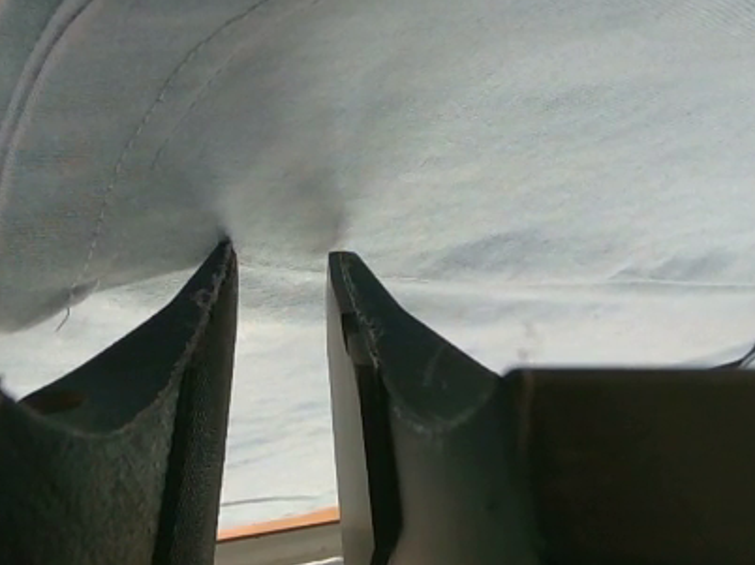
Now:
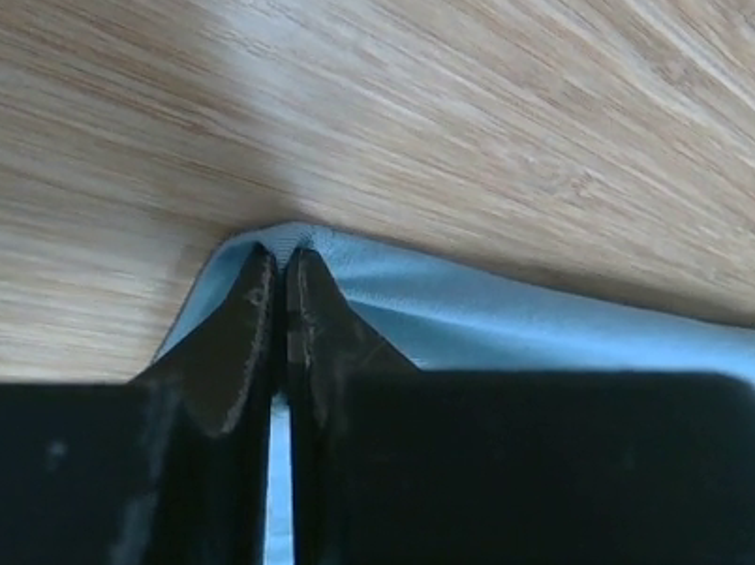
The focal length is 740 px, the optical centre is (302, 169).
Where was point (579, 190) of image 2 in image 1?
out of view
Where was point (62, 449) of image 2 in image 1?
on the gripper
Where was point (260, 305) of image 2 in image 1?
on the gripper
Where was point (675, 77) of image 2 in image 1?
out of view
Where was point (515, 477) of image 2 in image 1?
on the gripper
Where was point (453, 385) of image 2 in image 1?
on the gripper
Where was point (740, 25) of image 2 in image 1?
out of view
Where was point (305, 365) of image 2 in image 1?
on the gripper
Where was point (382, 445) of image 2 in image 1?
on the gripper
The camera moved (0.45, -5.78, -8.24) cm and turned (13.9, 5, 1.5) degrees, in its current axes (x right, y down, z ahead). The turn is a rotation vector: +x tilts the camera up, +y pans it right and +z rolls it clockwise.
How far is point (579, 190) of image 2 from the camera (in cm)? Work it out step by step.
Same point in image 1: out of view, so can't triangulate
Estimated depth ≈ 17.4 cm
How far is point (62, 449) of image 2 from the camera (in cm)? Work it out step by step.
Same point in image 1: it moves with the camera, so can't triangulate
Estimated depth ≈ 3.2 cm
